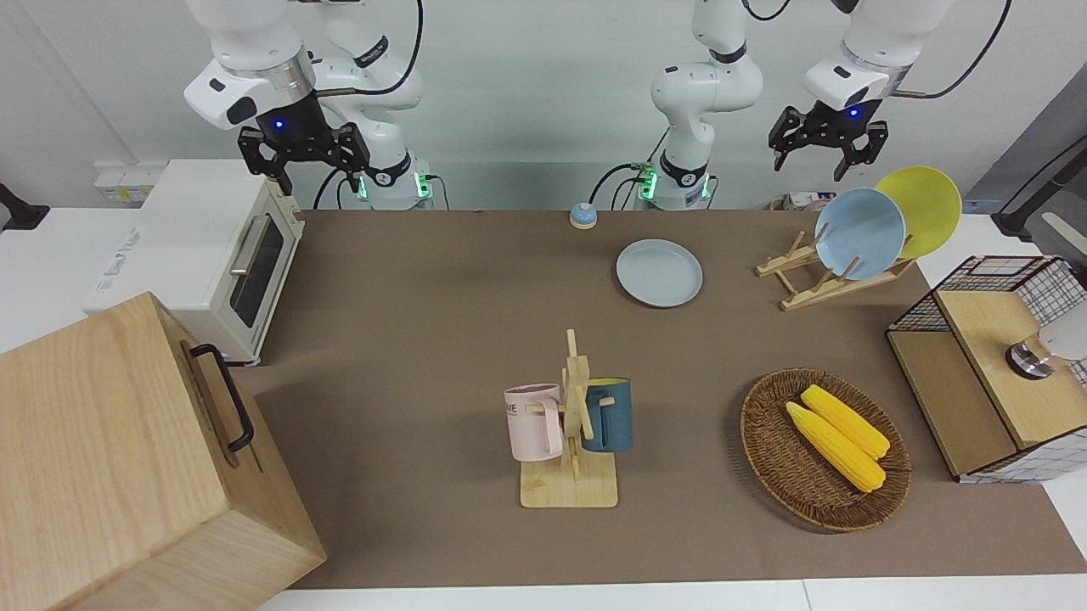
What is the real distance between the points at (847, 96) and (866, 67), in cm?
4.2
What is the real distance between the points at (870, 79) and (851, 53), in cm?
4.0
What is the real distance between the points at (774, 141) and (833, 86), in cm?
14.5
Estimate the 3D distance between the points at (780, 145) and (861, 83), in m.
0.164
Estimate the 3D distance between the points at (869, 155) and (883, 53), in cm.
18.7
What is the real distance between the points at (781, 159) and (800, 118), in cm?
7.3
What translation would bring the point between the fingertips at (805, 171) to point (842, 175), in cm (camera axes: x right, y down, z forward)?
4.6, 1.1, -2.4
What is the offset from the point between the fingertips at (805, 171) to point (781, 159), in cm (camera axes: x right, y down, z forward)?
-4.8, -1.3, -2.2
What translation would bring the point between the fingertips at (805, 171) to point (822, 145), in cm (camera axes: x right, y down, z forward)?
-0.5, -2.4, -5.9
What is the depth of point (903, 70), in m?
0.632
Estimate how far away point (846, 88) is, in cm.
63.6
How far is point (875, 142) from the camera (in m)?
0.748
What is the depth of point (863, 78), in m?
0.635
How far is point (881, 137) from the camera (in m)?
0.739
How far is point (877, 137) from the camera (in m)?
0.739
